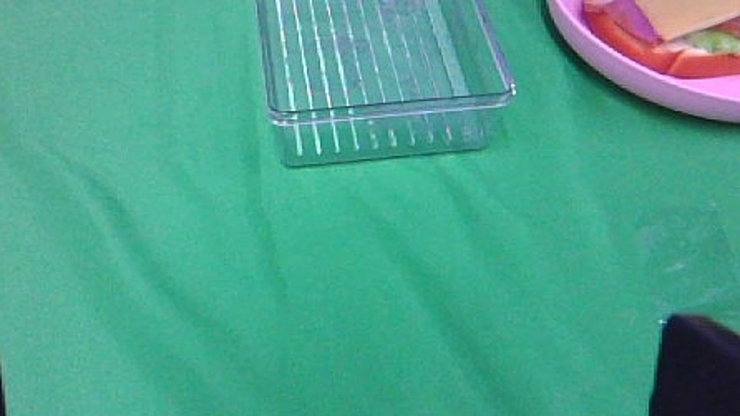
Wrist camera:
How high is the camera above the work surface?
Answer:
35.8cm
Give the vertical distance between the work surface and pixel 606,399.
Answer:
0.0cm
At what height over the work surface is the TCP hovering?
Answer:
24.5cm
